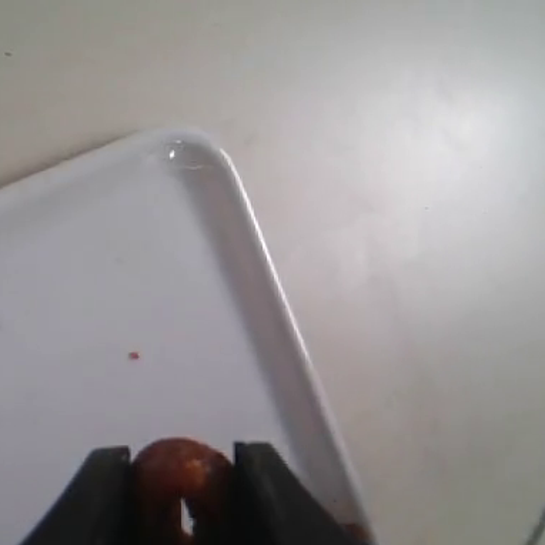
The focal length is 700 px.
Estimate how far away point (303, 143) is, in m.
0.324
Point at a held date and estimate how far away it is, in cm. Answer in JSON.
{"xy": [183, 531], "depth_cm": 10.9}
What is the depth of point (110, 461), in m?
0.109
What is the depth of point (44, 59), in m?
0.251
